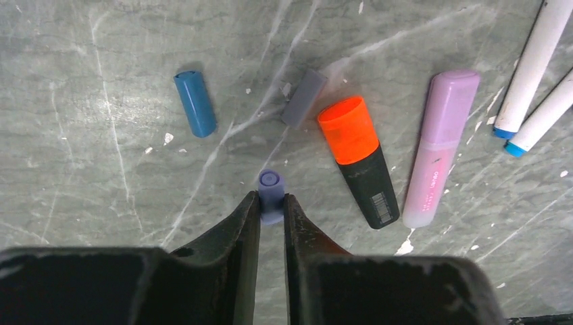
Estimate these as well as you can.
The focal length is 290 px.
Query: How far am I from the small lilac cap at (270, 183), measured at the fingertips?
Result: 18 millimeters
